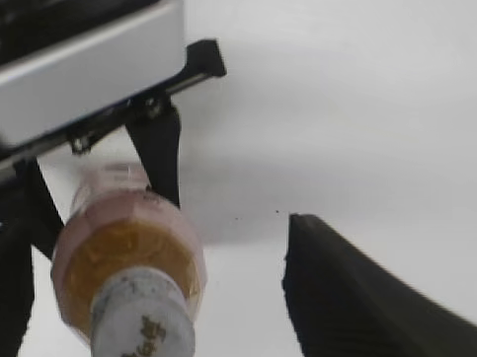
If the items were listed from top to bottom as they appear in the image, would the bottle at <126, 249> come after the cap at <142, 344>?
no
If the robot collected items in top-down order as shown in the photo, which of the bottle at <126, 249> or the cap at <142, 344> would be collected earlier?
the bottle
